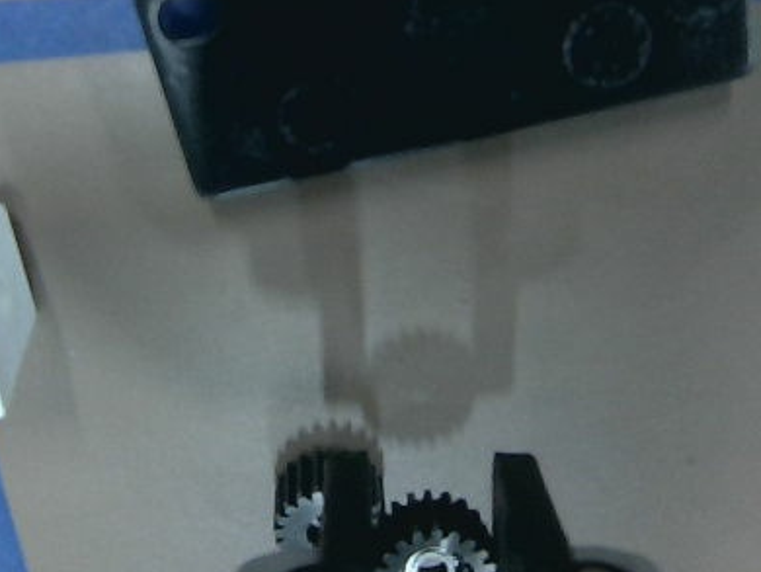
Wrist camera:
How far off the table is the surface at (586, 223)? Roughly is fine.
0 millimeters
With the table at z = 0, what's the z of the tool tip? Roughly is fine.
17 millimeters
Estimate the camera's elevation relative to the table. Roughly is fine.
141 millimeters
